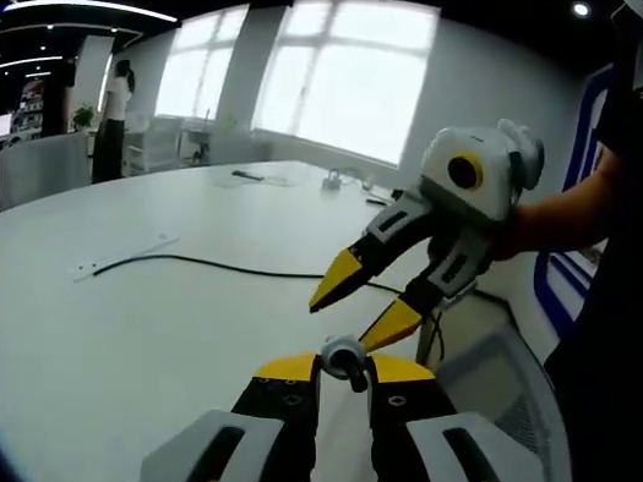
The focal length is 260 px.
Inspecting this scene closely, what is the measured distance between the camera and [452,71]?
5.491 feet

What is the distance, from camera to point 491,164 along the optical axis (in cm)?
13.0

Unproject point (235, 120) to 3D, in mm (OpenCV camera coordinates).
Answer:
(-1070, -1460, 2810)

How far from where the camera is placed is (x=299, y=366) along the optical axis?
0.10 metres

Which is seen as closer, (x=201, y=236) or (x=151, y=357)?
(x=151, y=357)

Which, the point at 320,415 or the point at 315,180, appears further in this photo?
the point at 315,180

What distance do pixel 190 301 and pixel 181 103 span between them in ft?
13.07

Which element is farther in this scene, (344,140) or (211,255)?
(344,140)

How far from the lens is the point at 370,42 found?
191.2 centimetres

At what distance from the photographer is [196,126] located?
292.7 centimetres

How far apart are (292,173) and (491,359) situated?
1.54m

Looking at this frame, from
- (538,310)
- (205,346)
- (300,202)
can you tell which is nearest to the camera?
(205,346)

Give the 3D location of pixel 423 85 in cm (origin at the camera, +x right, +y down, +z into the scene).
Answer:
(85.3, -136.2, 183.1)

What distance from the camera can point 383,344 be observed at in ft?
0.49

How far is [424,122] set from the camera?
1937 millimetres

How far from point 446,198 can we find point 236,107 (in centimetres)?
323.9

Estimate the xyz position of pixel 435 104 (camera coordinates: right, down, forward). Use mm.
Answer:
(949, -1174, 1840)

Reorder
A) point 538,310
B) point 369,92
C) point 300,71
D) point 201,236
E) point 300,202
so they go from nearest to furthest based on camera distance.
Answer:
point 201,236 → point 300,202 → point 538,310 → point 369,92 → point 300,71

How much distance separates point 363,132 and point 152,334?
232.7 cm

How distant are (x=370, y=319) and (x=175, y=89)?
4393 millimetres

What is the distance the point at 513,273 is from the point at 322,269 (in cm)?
226.1

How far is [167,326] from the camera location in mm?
332

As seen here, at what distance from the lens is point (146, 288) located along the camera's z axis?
0.39 metres
